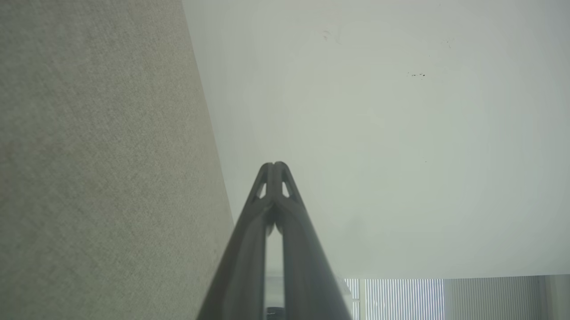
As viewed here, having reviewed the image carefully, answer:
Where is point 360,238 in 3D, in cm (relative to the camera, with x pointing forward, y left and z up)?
(87.4, -30.5, -34.1)

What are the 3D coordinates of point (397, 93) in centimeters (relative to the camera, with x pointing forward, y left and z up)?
(58.7, -30.7, 16.4)

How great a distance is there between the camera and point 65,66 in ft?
0.414

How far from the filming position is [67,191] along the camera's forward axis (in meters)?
0.130

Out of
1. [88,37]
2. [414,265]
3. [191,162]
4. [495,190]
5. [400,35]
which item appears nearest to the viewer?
[88,37]

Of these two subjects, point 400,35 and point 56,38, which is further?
point 400,35

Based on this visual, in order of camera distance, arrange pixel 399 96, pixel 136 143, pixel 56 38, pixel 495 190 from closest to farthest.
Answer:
pixel 56 38
pixel 136 143
pixel 399 96
pixel 495 190

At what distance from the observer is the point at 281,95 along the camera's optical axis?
0.605 m

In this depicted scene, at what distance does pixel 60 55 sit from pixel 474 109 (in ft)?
2.700

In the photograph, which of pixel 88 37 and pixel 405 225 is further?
pixel 405 225

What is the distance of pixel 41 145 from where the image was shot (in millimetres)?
115

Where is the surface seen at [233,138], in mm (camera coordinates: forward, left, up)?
(695, 161, 46)

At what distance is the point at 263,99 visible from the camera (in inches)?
24.15

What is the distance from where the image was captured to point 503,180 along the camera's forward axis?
69.5 cm

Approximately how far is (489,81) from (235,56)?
2.184 feet

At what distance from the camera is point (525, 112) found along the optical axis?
57.1 cm

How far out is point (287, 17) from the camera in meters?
0.496

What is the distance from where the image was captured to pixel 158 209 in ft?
0.713

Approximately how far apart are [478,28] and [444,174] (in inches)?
17.62

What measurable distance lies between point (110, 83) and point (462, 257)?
125.8 centimetres

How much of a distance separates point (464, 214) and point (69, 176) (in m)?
1.061

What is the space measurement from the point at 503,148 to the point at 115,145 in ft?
3.043

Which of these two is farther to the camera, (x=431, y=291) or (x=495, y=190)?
(x=431, y=291)
